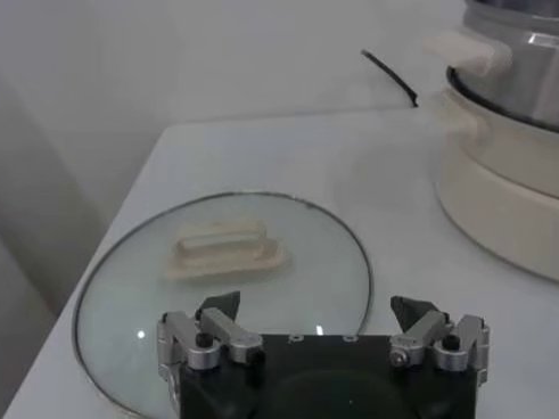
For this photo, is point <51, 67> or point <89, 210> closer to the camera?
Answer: point <51, 67>
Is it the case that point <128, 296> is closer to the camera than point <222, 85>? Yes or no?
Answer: Yes.
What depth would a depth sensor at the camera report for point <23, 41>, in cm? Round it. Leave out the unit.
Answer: 57
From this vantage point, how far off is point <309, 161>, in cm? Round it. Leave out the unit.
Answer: 55
